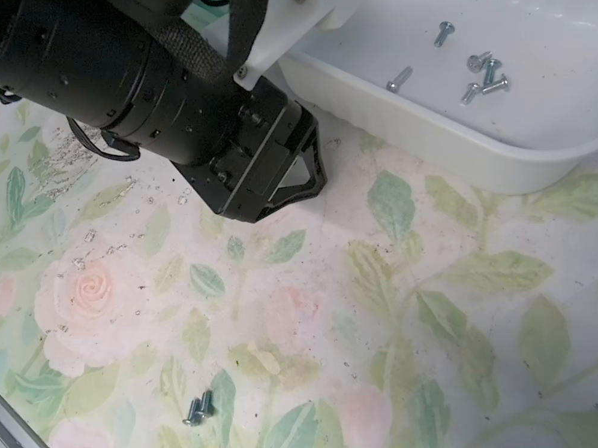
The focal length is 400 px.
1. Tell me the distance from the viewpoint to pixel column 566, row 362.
about 258 millimetres
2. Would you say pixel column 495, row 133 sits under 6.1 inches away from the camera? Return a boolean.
false
